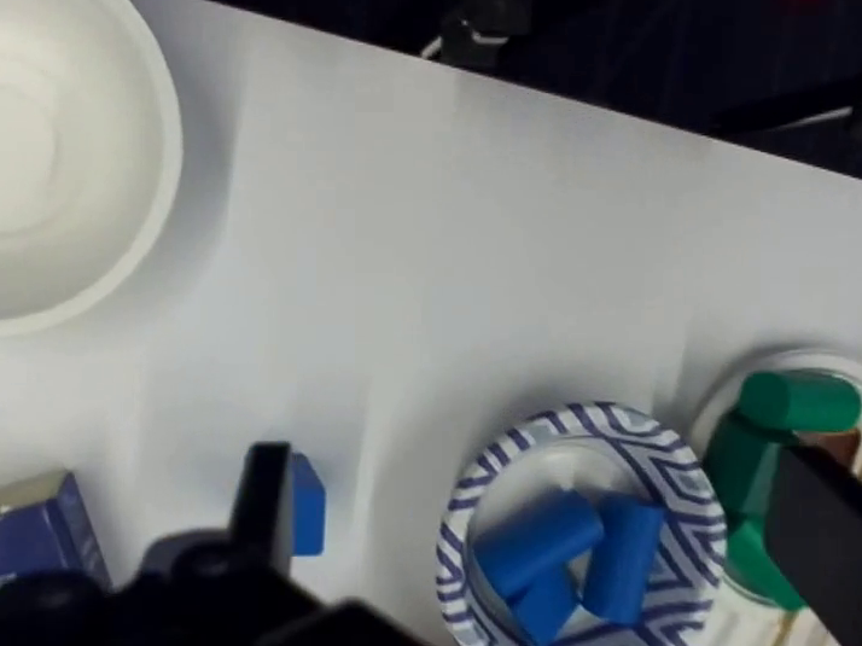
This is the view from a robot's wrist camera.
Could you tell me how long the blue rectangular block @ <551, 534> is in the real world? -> 6.4 cm
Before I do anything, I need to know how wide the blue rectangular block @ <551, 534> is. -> 3.1 cm
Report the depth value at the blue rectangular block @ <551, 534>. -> 43.9 cm
